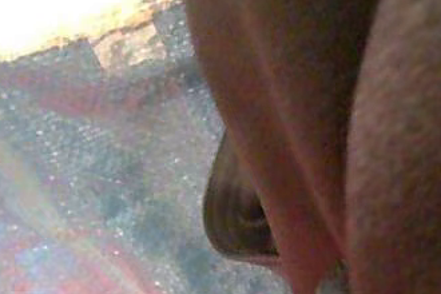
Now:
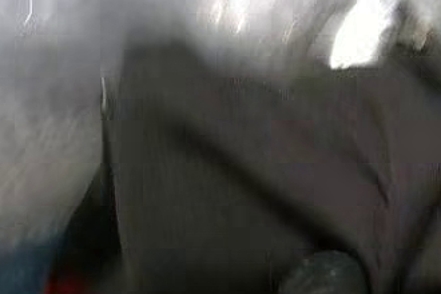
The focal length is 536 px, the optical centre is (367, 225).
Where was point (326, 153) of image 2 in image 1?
moved
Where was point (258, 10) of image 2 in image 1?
out of view
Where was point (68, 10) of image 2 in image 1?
out of view
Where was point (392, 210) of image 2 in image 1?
moved
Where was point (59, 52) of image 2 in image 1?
out of view
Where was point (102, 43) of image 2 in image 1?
out of view
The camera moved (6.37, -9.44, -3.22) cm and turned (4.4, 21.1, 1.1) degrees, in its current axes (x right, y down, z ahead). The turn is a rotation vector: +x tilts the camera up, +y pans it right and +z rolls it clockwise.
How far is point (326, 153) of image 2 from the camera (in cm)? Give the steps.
Match in image 1: it moved, so can't triangulate
Depth by eye ≈ 10.2 cm
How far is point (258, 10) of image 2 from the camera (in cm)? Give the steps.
Match in image 1: out of view, so can't triangulate
Depth by eye ≈ 19.9 cm
